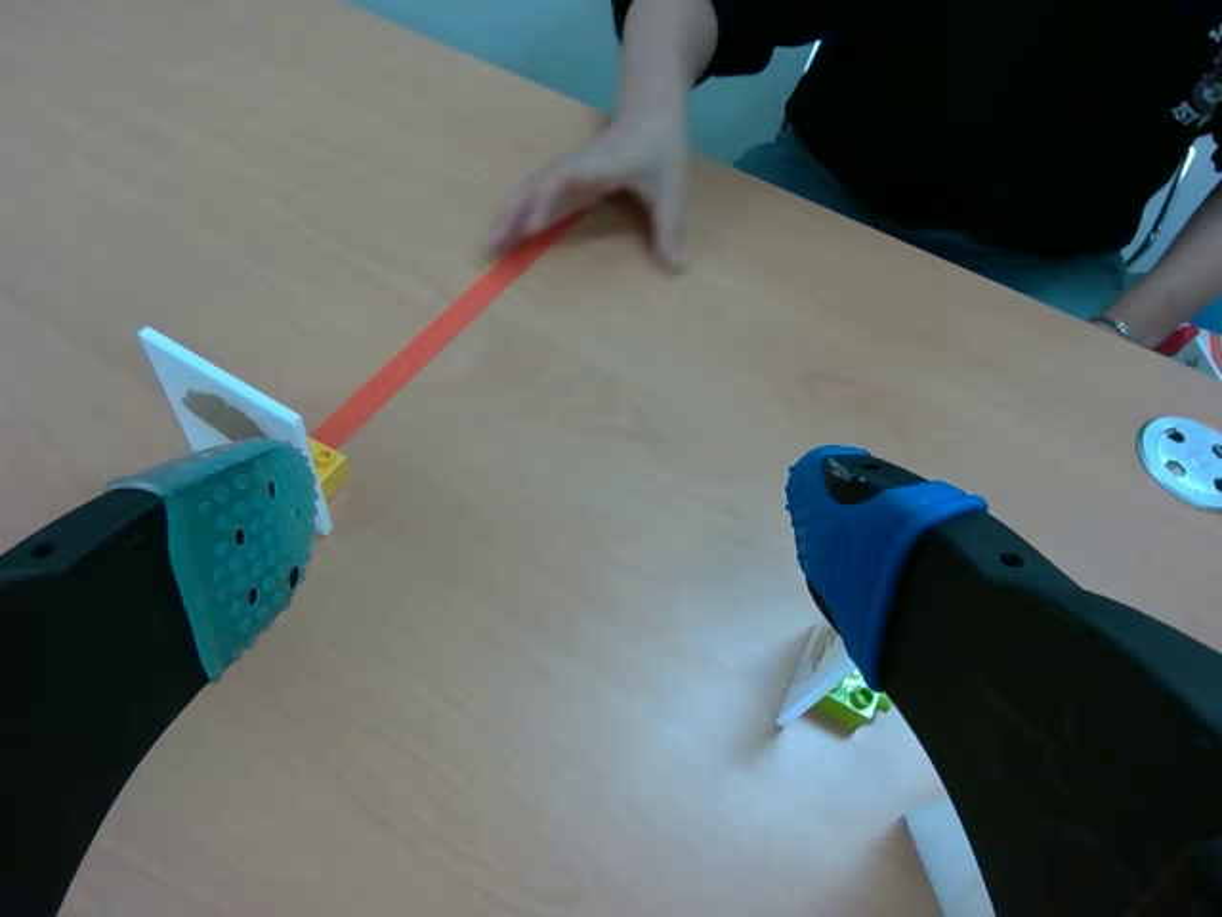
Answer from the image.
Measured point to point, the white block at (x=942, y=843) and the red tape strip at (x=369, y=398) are 39 centimeters apart.
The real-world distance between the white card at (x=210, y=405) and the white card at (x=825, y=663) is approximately 31 centimeters.
